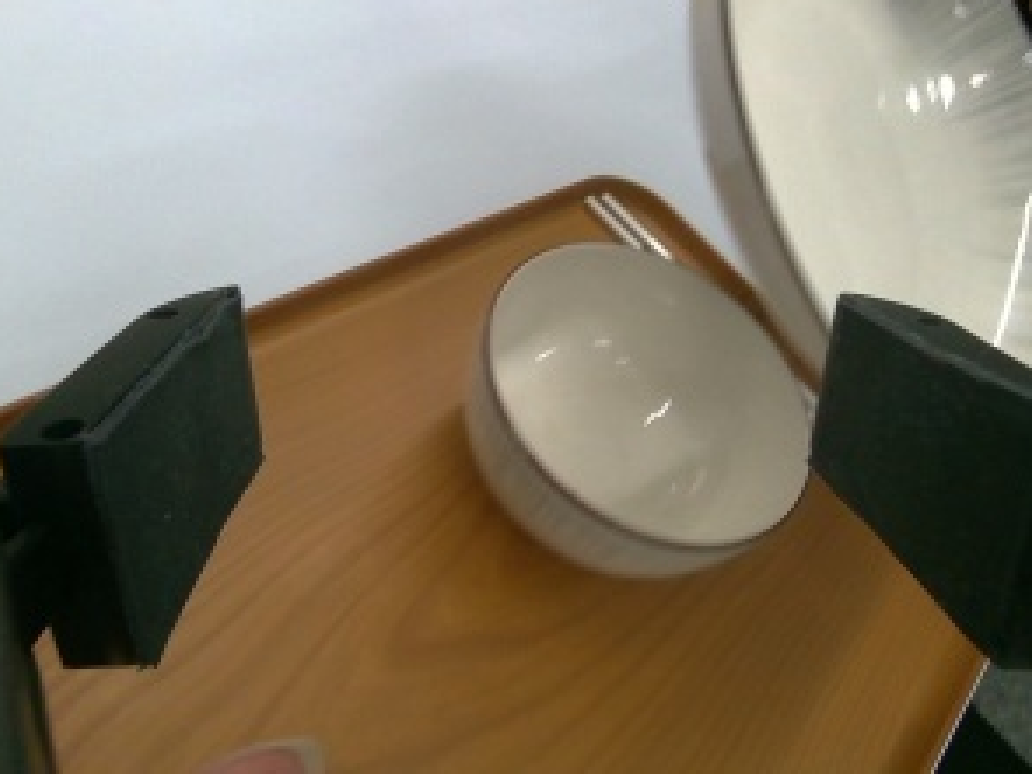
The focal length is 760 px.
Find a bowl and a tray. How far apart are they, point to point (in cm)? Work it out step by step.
Bowl: at (638, 425), depth ≈ 27.9 cm
Tray: at (390, 632), depth ≈ 23.2 cm
Gap in the image plane ≈ 10.4 cm
Depth gap = 27.9 - 23.2 = 4.7 cm
Total distance = √(gap in the image plane² + depth gap²) = √(10.4² + 4.7²) = 11.4 cm
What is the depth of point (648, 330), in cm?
28.1
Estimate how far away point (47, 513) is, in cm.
7.1
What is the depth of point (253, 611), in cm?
22.3
